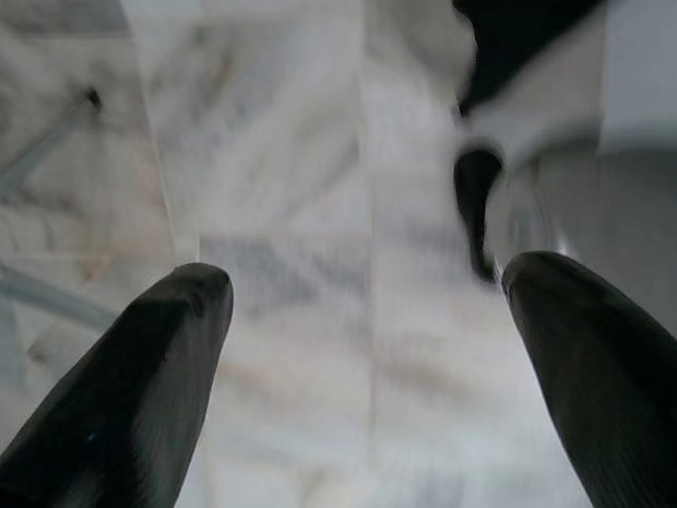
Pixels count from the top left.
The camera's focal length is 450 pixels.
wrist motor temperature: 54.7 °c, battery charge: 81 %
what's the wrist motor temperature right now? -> it's 54.7 °c
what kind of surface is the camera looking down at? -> a marble tiled floor
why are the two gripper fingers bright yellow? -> they're not yellow, they're black
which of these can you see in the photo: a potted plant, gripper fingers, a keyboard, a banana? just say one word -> fingers
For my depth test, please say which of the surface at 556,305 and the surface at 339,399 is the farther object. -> surface at 339,399
